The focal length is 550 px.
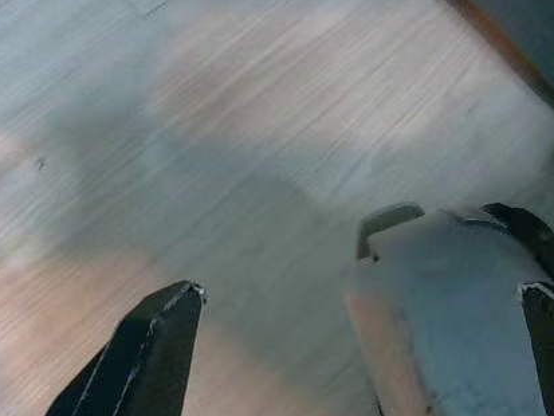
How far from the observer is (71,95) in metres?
0.531

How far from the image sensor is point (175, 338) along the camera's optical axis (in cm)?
9.4

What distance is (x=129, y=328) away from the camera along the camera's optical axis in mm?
86

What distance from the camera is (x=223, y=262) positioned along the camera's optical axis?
496 millimetres

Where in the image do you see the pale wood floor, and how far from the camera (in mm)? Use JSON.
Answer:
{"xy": [91, 91], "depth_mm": 532}

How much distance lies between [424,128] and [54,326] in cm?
38.2

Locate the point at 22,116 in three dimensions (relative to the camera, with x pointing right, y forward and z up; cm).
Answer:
(-23.5, 52.5, 8.5)

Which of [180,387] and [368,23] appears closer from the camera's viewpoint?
[180,387]

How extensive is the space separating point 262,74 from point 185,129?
9.2 centimetres

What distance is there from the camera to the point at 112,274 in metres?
0.492

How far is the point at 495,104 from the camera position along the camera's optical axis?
53.3 centimetres

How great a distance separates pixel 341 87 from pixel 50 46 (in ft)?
0.927

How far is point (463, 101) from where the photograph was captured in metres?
0.534

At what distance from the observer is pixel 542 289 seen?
0.099 m

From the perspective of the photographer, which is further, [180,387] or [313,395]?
[313,395]

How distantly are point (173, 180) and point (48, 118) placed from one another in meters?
0.130

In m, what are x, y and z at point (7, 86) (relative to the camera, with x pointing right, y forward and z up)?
(-0.251, 0.531, 0.114)

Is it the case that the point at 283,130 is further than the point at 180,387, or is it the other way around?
the point at 283,130
